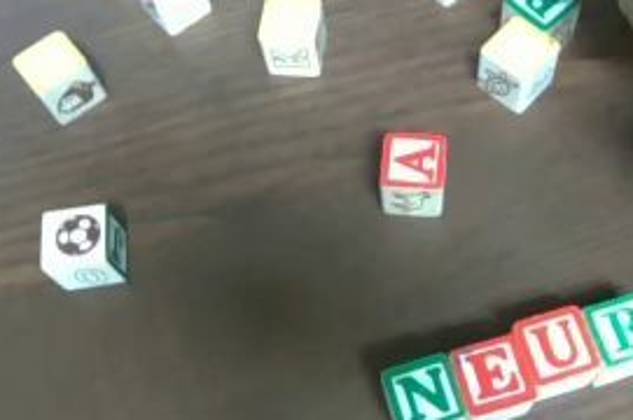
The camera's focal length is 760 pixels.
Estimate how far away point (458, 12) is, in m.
0.430
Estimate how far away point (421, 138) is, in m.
0.362
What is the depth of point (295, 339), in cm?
35.8
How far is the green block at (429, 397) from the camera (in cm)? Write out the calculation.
Physical size ≈ 2.8 cm
Edge pixels: (391, 409), (456, 390)
Size in pixels = √((456 - 391)² + (409 - 390)²) = 68 px
Distance = focal length · physical size / size in pixels = 760 · 2.8 / 68 = 31.3 cm
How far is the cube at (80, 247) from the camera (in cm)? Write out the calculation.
Physical size ≈ 3.7 cm
Edge pixels: (41, 252), (124, 242)
Size in pixels = √((124 - 41)² + (252 - 242)²) = 84 px
Distance = focal length · physical size / size in pixels = 760 · 3.7 / 84 = 33.5 cm
